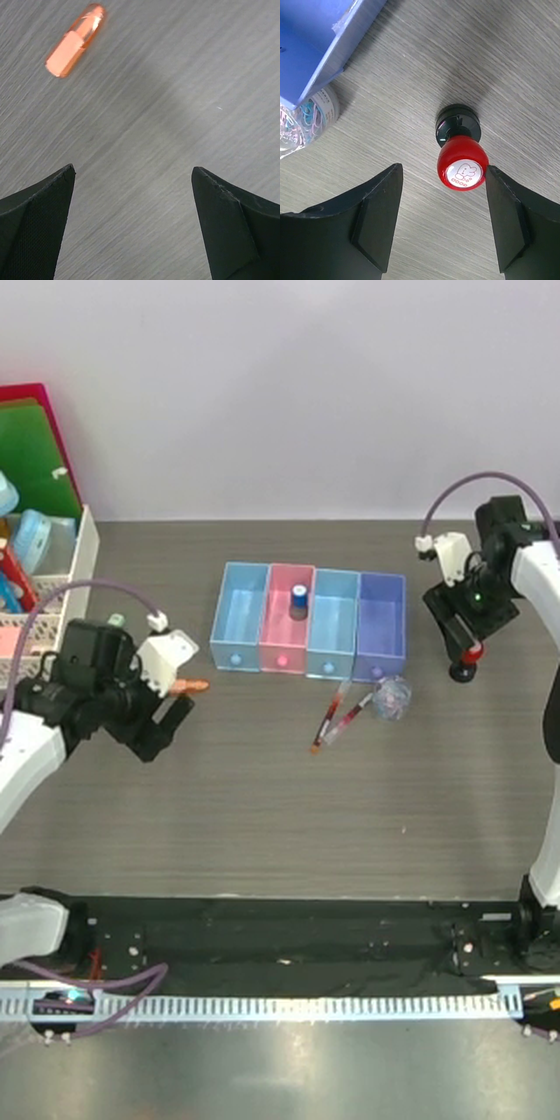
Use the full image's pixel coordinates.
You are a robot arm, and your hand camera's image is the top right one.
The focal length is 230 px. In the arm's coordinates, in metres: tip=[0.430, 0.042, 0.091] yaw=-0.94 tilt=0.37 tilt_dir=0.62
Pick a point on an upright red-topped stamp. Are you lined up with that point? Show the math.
Upright red-topped stamp: at (461, 160)
Spot straight below the gripper: (443, 164)
Error right in the image ≈ 0.012 m
Error up in the image ≈ 0.004 m
Image right, in the arm's axes = (cos(yaw), sin(yaw)) = (cos(-0.94), sin(-0.94)) = (0.590, -0.808)
Image up, in the arm's axes = (-sin(yaw), cos(yaw)) = (0.808, 0.590)
Move = error right × image right + error up × image up = 0.012 × (0.590, -0.808) + 0.004 × (0.808, 0.590) = (0.010, -0.007) m
Target = tip + move = (0.430, 0.042) + (0.010, -0.007) = (0.440, 0.035) m
Distance to move = √(0.010² + (-0.007)²) = 0.012 m
Lined up (within 0.02 m)? 0.012 < 0.02, so yes
